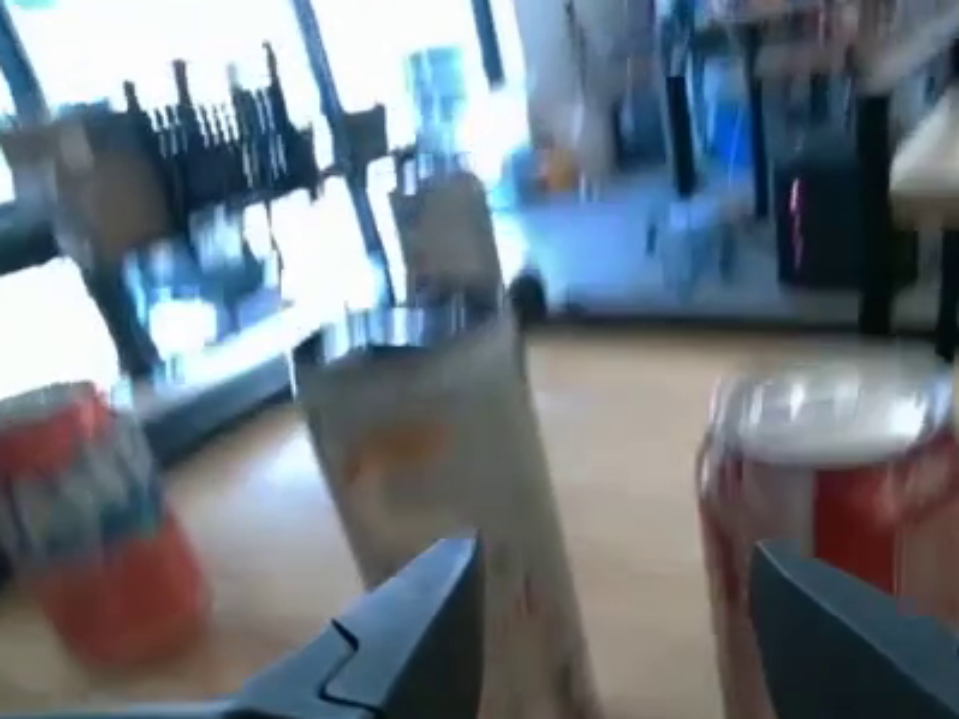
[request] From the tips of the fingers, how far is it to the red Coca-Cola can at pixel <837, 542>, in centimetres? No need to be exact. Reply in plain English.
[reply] Right now, the red Coca-Cola can at pixel <837, 542> is 8 cm from the gripper tips.
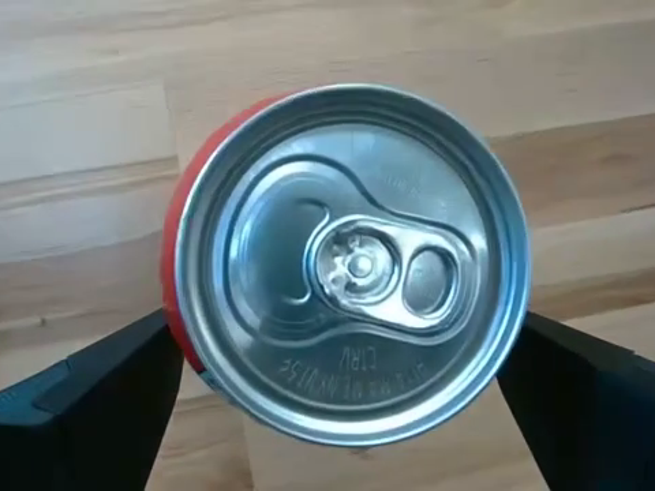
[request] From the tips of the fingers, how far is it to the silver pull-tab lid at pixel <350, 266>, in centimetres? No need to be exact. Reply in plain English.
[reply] Right now, the silver pull-tab lid at pixel <350, 266> is 3 cm from the gripper tips.
